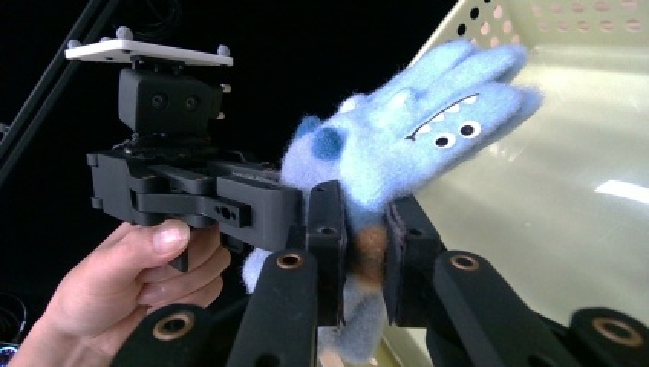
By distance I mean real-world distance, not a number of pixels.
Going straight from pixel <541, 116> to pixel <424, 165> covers 0.210 metres.
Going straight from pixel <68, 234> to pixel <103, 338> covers 0.799 metres.
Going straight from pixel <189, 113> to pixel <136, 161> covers 0.051 metres.
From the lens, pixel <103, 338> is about 0.184 metres away.
